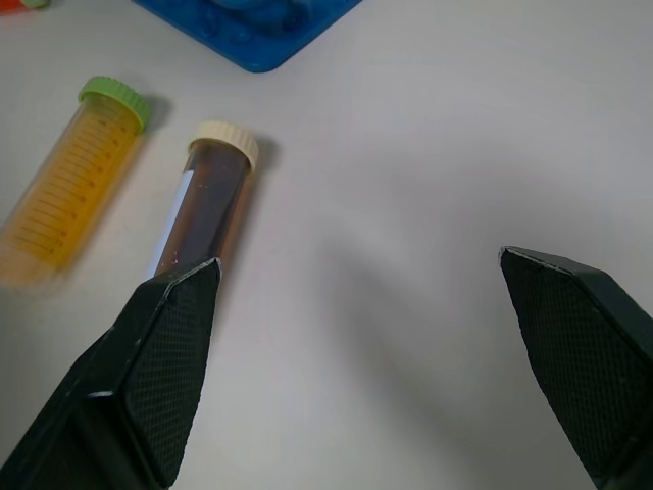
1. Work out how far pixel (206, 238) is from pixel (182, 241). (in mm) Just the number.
10
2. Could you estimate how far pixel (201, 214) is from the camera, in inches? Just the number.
6.9
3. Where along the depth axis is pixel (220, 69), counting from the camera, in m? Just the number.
0.251
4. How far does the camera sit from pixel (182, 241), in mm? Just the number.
169
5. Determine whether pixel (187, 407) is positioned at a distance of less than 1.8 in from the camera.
no
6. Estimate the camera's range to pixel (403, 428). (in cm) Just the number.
14.2
